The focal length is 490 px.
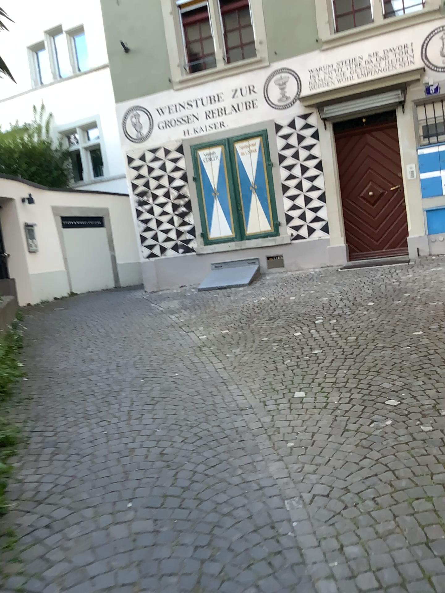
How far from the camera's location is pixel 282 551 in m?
1.87

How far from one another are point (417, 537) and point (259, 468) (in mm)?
841

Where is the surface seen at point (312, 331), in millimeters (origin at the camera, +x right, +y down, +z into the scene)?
(915, 413, 4938)

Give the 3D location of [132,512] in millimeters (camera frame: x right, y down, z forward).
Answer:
(-394, 979, 2176)

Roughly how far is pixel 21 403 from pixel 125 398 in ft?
2.54

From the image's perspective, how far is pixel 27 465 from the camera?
8.69ft

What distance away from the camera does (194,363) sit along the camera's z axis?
175 inches

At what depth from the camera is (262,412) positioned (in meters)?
3.18

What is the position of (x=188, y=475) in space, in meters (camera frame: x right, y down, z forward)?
(-0.17, 0.92, 2.46)

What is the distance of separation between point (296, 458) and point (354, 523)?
1.92 feet

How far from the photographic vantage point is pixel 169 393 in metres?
3.67

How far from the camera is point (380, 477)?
224 centimetres

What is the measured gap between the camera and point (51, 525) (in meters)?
2.10

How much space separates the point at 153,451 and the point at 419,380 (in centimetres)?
177

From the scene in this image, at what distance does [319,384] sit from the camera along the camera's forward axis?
3.48 meters

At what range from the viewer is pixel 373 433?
2646 millimetres
